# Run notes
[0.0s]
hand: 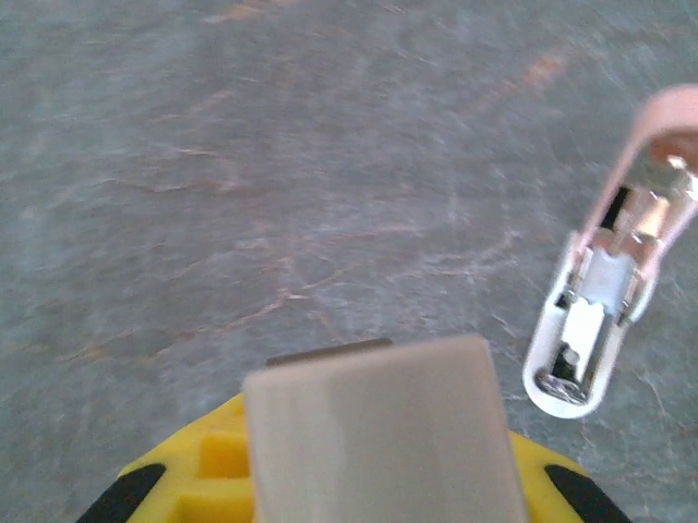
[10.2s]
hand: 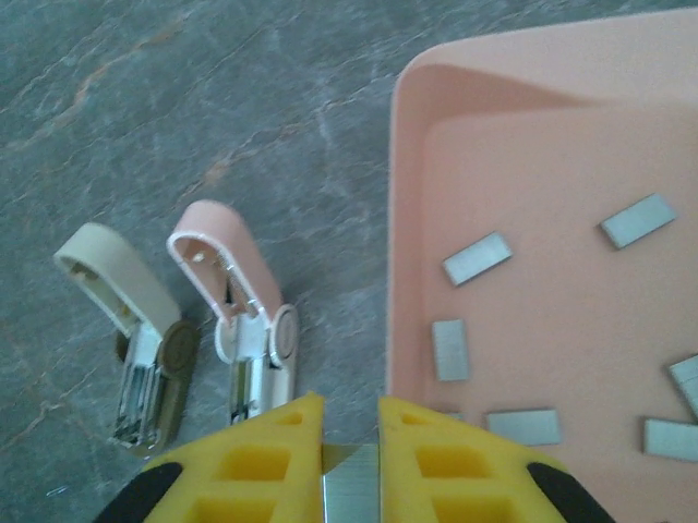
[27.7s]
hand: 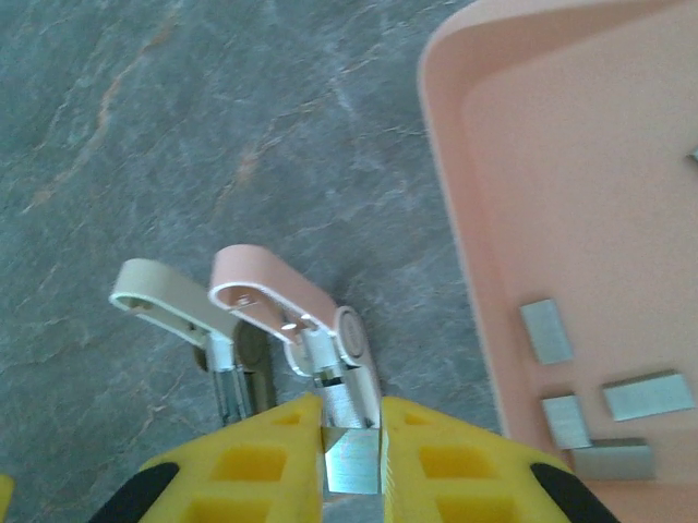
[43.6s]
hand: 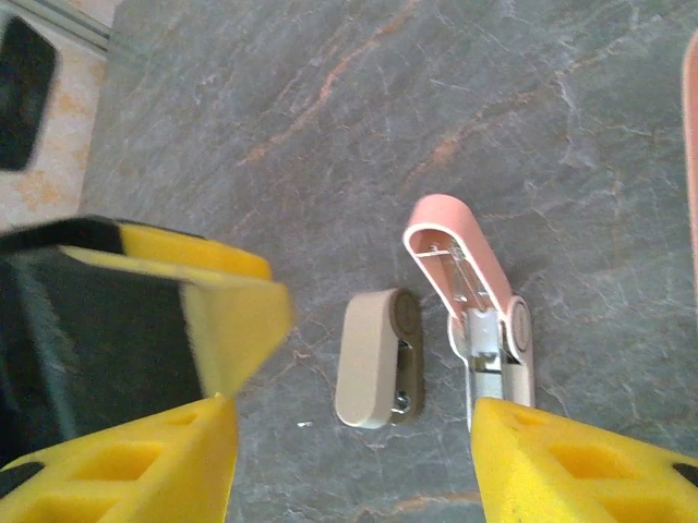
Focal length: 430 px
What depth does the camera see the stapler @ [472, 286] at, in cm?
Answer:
17.1 cm.
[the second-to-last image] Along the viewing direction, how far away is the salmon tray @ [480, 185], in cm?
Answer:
17.4 cm.
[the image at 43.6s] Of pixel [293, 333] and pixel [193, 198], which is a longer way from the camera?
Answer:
Pixel [193, 198].
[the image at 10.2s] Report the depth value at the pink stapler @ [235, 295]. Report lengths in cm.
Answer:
17.1 cm.
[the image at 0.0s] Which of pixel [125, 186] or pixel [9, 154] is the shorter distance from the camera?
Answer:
Pixel [125, 186].
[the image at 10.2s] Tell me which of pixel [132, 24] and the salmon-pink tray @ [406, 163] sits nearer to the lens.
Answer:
The salmon-pink tray @ [406, 163].
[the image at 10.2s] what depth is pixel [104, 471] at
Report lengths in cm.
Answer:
20.6 cm.
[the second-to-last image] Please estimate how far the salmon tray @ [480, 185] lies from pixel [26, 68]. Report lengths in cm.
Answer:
31.2 cm.
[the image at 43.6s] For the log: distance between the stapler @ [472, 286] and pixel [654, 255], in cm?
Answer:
6.8 cm.
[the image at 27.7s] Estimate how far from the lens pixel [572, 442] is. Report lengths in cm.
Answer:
15.8 cm.
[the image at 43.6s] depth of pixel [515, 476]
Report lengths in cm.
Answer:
7.0 cm.
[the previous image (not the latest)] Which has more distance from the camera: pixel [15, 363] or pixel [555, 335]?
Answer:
Pixel [15, 363].
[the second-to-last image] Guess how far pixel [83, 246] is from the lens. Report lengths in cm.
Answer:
26.8 cm.
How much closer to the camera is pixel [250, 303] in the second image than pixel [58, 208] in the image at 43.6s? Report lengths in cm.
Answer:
44.5 cm.
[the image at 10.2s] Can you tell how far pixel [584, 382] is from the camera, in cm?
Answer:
16.2 cm.
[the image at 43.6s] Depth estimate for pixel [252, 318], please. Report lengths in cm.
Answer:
12.1 cm.
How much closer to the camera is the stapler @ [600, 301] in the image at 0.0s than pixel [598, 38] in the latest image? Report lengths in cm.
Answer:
4.3 cm.
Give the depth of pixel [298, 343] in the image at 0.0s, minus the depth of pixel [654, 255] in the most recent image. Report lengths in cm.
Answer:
3.9 cm.
